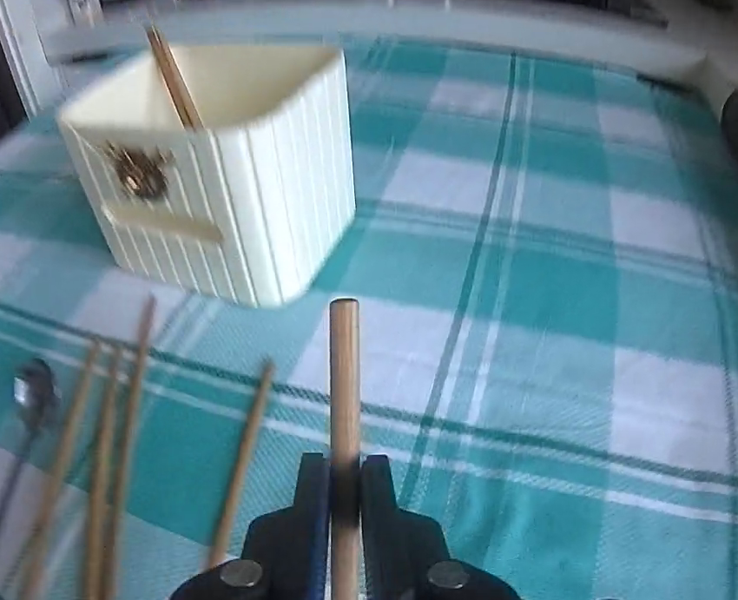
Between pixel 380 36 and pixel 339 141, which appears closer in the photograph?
pixel 339 141

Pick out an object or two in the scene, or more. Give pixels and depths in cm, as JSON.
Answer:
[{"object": "single chopstick", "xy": [345, 387], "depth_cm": 13.5}]

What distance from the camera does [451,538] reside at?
228 millimetres

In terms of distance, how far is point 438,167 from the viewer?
1.439ft

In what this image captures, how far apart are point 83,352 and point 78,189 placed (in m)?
0.219

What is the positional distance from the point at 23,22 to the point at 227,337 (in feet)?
2.614

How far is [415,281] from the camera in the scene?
0.344 meters

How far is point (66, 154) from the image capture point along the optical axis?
50.5 cm

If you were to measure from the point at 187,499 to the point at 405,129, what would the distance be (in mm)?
377

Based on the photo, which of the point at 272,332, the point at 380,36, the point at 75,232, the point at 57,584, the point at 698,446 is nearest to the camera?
the point at 57,584

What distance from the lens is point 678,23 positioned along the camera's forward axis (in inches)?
25.16

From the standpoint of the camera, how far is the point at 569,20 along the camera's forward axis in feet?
1.921

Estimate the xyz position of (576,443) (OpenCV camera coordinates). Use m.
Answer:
(0.109, 0.073, 0.257)

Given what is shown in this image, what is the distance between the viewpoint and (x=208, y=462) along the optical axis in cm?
25.9

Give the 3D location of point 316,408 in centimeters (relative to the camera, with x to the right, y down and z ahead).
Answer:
(-2.8, 5.8, 28.1)

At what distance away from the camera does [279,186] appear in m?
0.280

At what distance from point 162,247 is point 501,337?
0.717 feet

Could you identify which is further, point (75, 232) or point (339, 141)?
point (75, 232)
